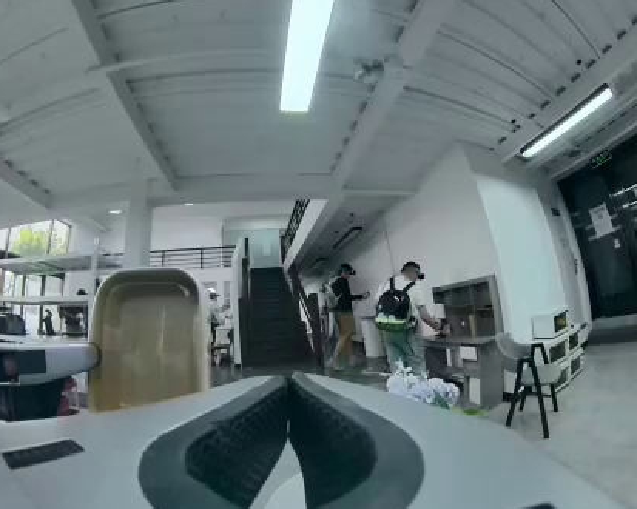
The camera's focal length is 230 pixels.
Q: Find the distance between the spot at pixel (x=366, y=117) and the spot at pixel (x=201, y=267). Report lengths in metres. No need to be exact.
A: 4.9
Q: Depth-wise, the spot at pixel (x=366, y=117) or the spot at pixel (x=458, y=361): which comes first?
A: spot at pixel (x=366, y=117)
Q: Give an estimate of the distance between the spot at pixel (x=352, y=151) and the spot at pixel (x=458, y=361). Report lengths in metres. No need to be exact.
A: 2.8
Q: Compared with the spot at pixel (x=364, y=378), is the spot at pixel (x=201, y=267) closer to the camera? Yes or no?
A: no
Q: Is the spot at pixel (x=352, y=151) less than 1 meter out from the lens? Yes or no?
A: no
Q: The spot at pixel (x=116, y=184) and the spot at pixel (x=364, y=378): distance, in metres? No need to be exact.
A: 4.1
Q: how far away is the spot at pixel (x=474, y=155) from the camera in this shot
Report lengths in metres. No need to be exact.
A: 2.6
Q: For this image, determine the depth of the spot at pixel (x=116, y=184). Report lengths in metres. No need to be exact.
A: 2.3
